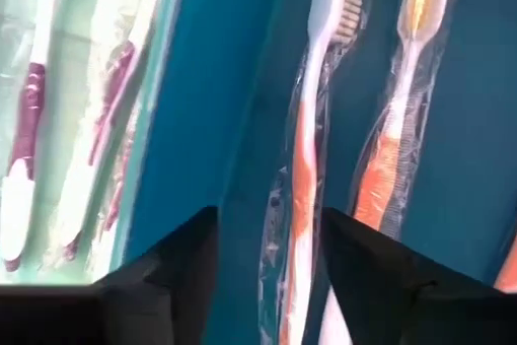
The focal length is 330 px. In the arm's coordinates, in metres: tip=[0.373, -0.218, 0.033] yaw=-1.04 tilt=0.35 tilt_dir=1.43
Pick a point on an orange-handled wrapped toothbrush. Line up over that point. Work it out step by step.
Orange-handled wrapped toothbrush: pixel (305, 173)
Where the gripper would land: (284, 197)
Offset right in the image ≈ 0.009 m
Offset up in the image ≈ 0.012 m
Image right, in the arm's axes = (cos(yaw), sin(yaw)) = (cos(-1.04), sin(-1.04)) = (0.506, -0.862)
Image up, in the arm's axes = (-sin(yaw), cos(yaw)) = (0.862, 0.506)
Move = offset right × image right + offset up × image up = 0.009 × (0.506, -0.862) + 0.012 × (0.862, 0.506) = (0.015, -0.002) m
Goal = tip + move = (0.373, -0.218) + (0.015, -0.002) = (0.388, -0.220) m
Length of the move = √(0.015² + (-0.002)²) = 0.015 m
Already lined up (within 0.02 m)? 0.015 < 0.02, so yes
